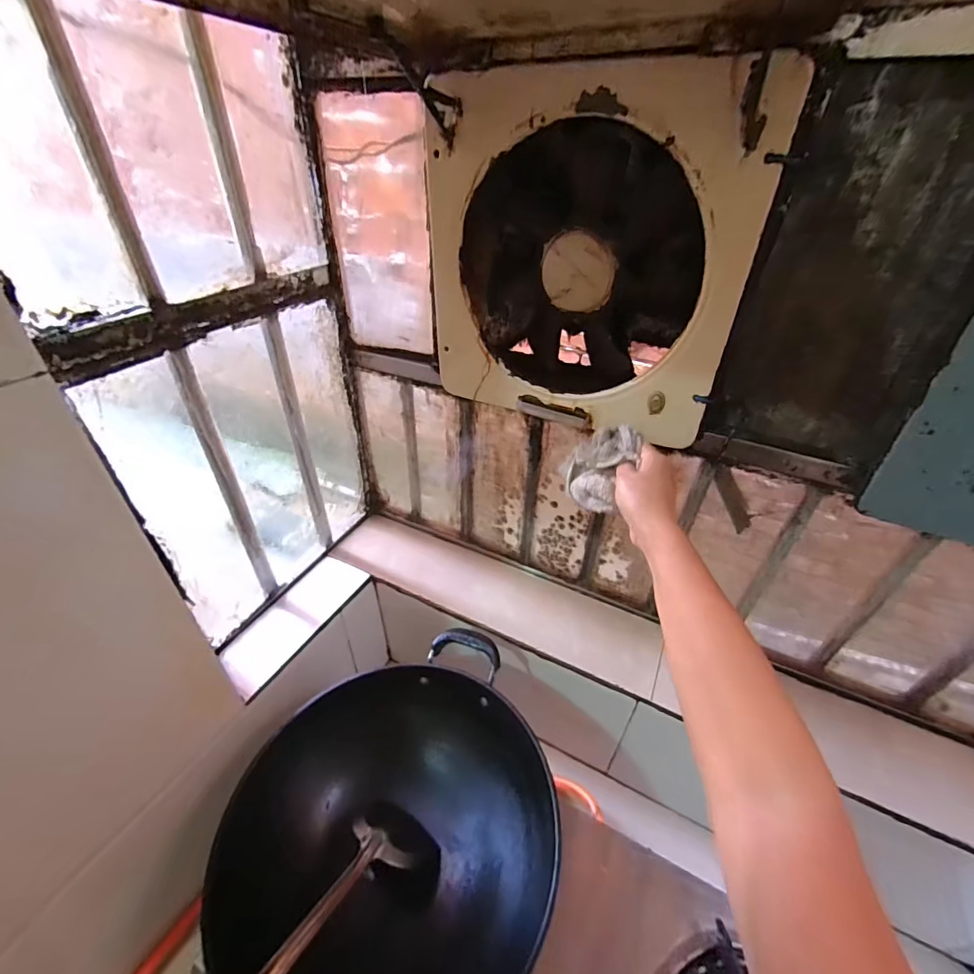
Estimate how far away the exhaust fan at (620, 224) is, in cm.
48.5
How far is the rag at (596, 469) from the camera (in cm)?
49.0
